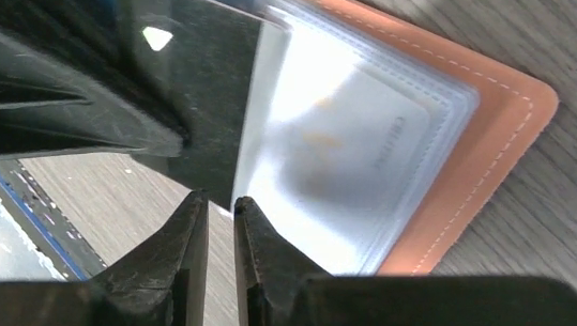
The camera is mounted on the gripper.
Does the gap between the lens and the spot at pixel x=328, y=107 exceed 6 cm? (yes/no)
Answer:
Yes
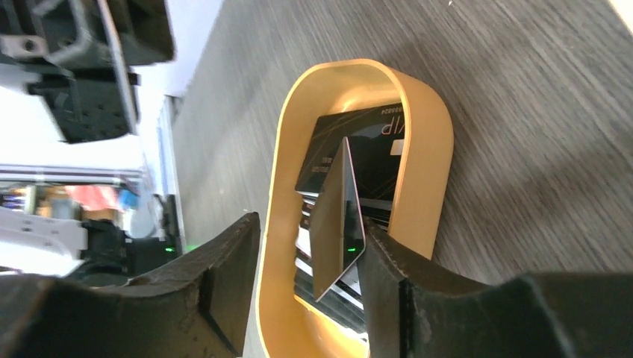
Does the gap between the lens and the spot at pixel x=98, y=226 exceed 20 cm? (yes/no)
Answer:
Yes
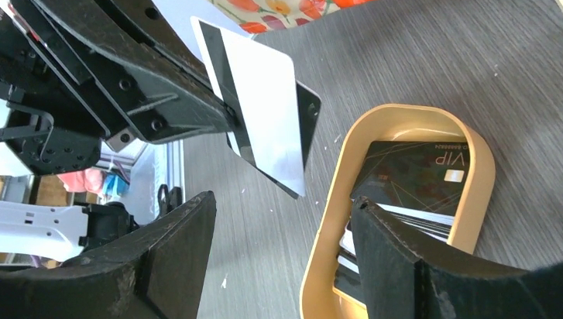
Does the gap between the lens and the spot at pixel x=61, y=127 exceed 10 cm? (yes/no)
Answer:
Yes
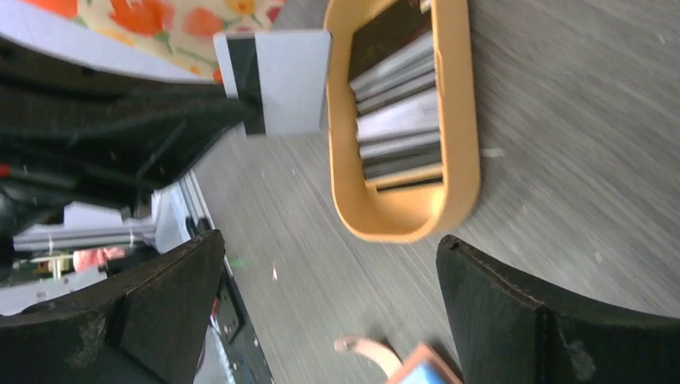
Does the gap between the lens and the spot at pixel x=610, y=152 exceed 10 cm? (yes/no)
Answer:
Yes
